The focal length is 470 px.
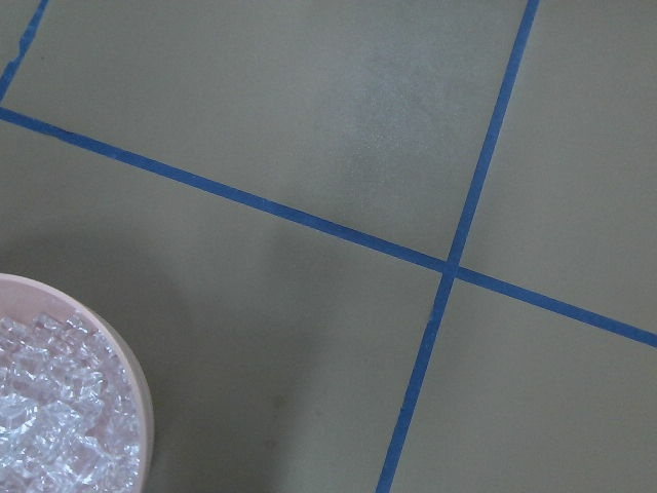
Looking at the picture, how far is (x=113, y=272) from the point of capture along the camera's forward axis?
0.37m

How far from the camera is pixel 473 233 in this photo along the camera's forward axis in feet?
1.27

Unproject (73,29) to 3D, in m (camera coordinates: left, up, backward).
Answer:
(0.220, 0.185, -0.406)

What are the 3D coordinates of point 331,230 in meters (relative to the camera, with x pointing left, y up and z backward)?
(-0.001, 0.012, -0.384)

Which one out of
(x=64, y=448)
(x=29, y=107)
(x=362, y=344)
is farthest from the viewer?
(x=29, y=107)

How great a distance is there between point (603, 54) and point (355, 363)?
34.6cm

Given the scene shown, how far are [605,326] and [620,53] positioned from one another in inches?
9.50

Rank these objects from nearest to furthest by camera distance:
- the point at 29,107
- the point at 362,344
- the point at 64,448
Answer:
the point at 64,448 → the point at 362,344 → the point at 29,107

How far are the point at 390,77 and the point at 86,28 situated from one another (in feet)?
0.87

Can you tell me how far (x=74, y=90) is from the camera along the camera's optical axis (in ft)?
1.30

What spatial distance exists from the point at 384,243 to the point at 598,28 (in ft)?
0.92

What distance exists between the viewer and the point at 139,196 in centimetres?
38.3

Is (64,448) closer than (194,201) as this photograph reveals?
Yes

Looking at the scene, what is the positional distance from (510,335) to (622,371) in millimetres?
92

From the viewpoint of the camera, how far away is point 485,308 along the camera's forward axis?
14.85 inches

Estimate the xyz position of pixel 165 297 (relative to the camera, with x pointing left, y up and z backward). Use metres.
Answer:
(0.128, -0.041, -0.370)

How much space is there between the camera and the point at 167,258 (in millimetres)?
375

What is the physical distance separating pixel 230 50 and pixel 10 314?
0.27 metres

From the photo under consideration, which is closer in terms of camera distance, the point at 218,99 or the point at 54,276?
the point at 54,276

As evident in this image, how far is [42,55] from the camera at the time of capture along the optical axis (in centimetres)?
40.1

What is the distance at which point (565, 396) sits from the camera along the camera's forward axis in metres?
0.37

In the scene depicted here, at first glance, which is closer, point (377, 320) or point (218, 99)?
point (377, 320)

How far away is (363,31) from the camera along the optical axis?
0.41m
